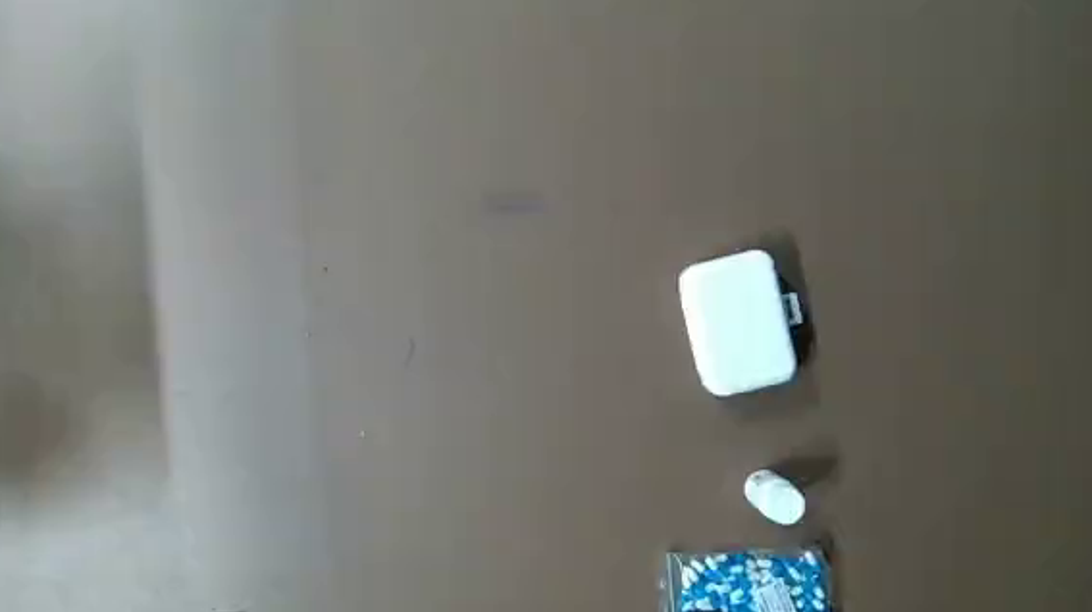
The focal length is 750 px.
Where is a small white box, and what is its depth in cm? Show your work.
Pixel: (736, 324)
Endpoints: (722, 259), (753, 390)
Apparent size = √((753 − 722)² + (390 − 259)²) = 135 px
Physical size ≈ 10.7 cm
Depth = focal length × physical size ÷ apparent size = 750 × 10.7 ÷ 135 = 59.4 cm
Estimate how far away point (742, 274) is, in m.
0.588
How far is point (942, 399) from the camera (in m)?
0.624
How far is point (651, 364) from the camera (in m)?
0.626
